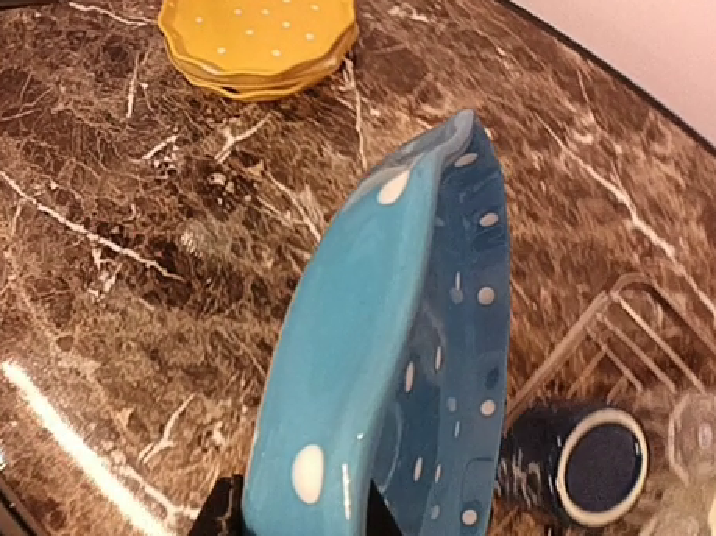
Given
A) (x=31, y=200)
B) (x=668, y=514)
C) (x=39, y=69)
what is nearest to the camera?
(x=668, y=514)

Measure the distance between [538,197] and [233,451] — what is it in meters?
0.342

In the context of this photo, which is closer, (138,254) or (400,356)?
(400,356)

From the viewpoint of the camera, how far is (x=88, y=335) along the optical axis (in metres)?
0.411

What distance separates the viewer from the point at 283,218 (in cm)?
45.4

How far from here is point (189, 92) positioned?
1.613ft

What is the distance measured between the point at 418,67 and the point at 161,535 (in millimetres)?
488

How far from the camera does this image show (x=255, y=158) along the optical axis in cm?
47.1

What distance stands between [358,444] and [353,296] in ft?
0.074

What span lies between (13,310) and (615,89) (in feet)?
2.126

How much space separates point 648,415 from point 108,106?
55.1 centimetres

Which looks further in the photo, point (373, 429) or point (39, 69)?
point (39, 69)

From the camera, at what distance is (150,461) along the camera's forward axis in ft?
1.255

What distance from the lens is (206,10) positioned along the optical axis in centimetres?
47.6

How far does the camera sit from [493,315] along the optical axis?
168 millimetres

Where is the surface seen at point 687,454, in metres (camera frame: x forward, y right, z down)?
(0.298, 0.221, 0.125)

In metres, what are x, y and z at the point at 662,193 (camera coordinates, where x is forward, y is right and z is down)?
(0.482, 0.311, -0.069)

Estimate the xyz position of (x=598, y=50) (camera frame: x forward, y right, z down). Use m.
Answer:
(0.547, 0.287, -0.245)

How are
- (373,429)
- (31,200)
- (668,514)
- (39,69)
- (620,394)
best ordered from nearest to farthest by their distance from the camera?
(373,429)
(668,514)
(620,394)
(31,200)
(39,69)

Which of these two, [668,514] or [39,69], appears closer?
[668,514]

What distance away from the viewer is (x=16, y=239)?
43.4cm

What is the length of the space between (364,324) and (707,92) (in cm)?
59.4

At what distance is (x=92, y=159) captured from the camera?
46.4 centimetres
